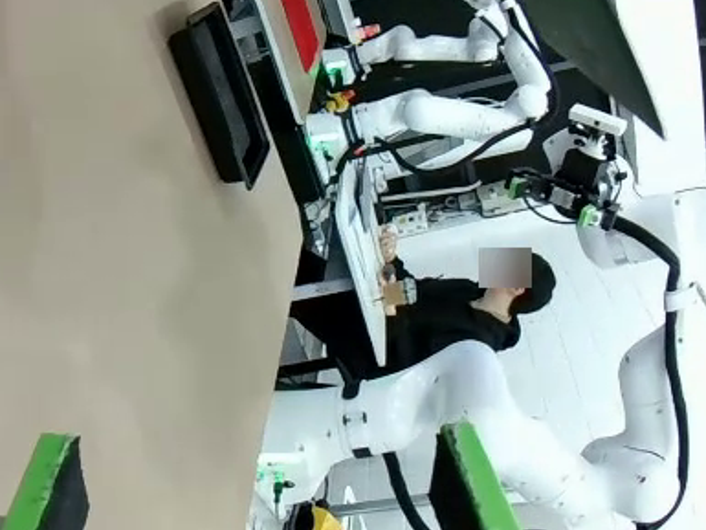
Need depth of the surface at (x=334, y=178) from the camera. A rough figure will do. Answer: Approximately 205 centimeters.
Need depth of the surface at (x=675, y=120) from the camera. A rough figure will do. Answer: Approximately 458 centimeters.
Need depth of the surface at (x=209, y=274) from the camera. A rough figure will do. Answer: Approximately 60 centimeters.
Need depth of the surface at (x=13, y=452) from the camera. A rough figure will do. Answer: Approximately 29 centimeters.
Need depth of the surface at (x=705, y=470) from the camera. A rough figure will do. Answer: Approximately 273 centimeters.
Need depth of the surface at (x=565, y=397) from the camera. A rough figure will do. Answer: Approximately 335 centimeters.
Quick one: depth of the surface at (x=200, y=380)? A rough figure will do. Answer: Maybe 53 centimeters.
